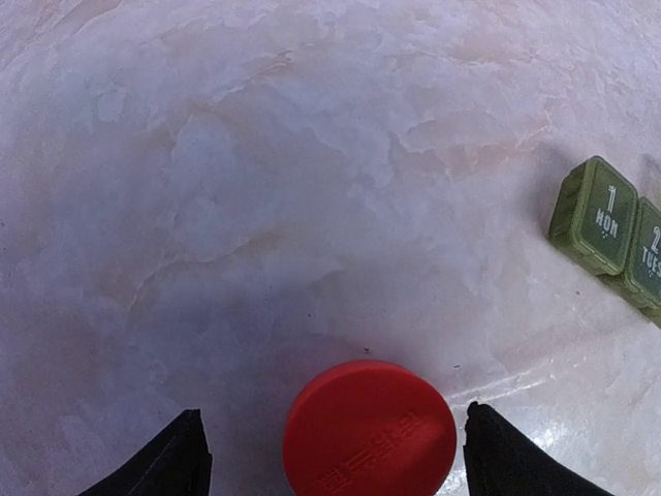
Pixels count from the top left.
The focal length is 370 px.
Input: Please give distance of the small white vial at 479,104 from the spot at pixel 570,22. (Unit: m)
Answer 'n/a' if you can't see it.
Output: n/a
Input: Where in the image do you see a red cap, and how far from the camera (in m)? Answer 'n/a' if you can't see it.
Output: 371,430, 0.089 meters
